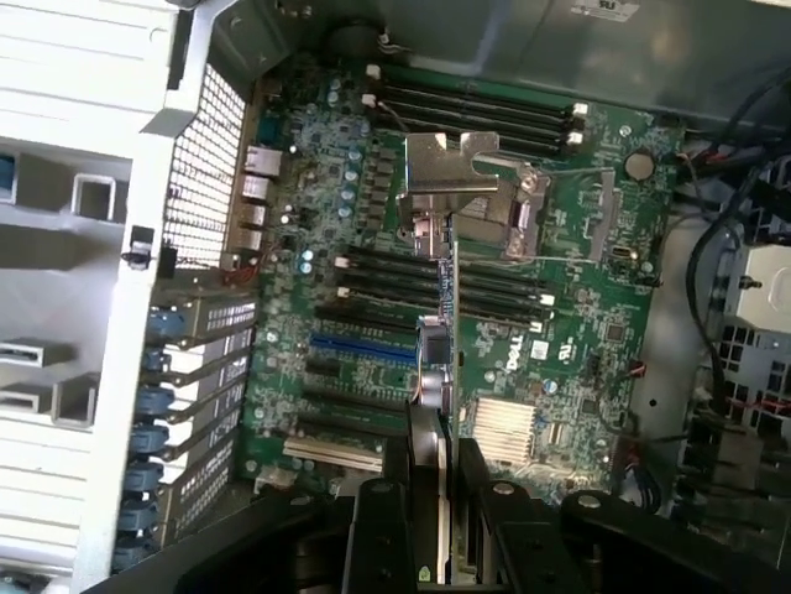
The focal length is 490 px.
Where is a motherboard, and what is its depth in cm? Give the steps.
Pixel: (534, 384)
Opposite edges: (261, 265), (647, 316)
Size in pixels = √((647 - 261)² + (316 - 265)²) = 389 px
Real size ≈ 28.6 cm
Distance = focal length · real size / size in pixels = 490 · 28.6 / 389 = 36.0 cm
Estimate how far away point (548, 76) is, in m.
0.329
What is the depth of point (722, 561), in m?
0.080
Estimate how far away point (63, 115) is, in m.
0.379
